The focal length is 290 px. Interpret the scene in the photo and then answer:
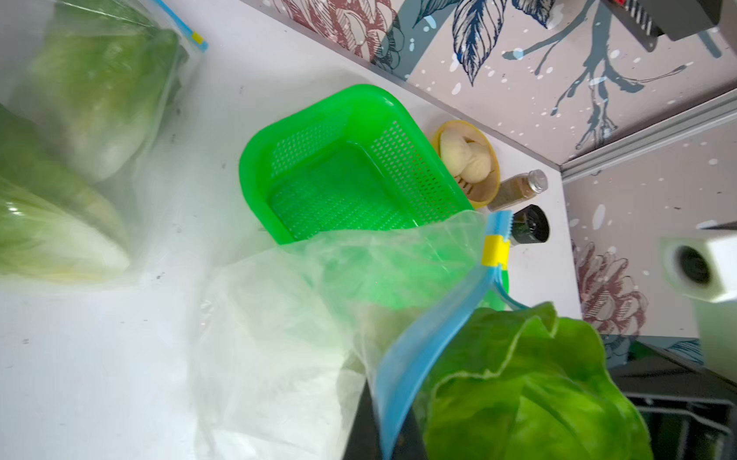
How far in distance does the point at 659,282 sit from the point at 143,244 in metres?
0.95

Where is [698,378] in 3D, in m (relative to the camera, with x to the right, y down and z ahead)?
(0.172, 0.072, 0.151)

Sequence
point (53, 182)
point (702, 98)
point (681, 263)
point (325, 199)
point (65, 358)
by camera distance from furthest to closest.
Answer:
point (702, 98), point (325, 199), point (65, 358), point (53, 182), point (681, 263)

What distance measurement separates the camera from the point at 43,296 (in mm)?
293

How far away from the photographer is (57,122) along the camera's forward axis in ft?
0.86

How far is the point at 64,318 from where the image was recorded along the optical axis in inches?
11.66

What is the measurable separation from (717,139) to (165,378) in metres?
1.04

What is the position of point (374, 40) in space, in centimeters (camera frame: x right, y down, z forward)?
(1.2, -34.7, 55.5)

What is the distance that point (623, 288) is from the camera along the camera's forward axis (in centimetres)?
69.5

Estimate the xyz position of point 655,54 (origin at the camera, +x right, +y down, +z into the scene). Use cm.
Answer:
(56.6, -32.4, 54.0)

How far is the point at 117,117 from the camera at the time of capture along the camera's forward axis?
0.28 metres

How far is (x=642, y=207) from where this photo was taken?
0.68m

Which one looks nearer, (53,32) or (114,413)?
(53,32)

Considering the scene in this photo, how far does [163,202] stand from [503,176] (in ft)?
2.15

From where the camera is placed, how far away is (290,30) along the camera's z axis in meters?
0.49

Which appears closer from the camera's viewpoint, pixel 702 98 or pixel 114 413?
pixel 114 413

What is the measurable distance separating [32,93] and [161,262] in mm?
173

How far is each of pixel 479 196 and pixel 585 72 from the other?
0.35 metres

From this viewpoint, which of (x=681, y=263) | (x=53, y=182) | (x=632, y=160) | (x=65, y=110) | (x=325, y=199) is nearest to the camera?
(x=681, y=263)

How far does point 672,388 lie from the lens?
145 mm

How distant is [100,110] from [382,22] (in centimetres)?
45.1

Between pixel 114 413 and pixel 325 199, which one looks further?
pixel 325 199

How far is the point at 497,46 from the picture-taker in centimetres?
55.5
